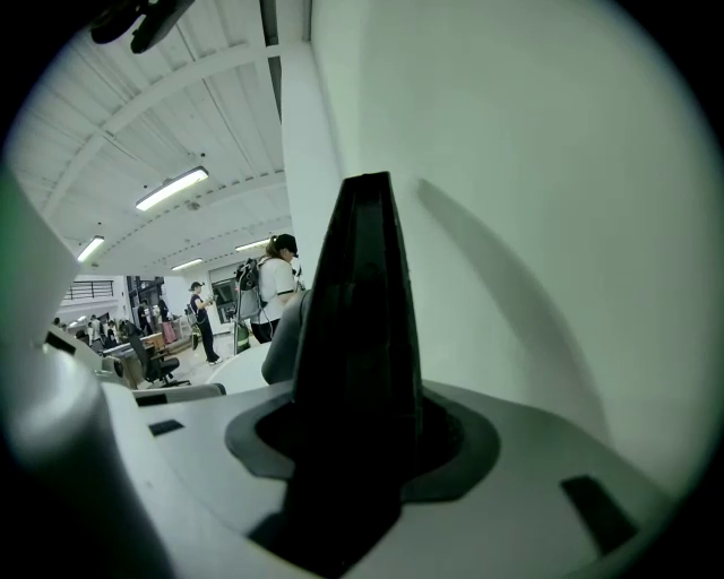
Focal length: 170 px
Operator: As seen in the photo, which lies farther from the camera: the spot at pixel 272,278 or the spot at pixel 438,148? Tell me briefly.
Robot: Farther: the spot at pixel 272,278
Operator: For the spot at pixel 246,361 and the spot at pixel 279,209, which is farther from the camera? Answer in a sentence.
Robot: I'd go with the spot at pixel 279,209.
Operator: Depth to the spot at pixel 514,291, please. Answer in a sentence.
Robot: It's about 7.2 centimeters away.
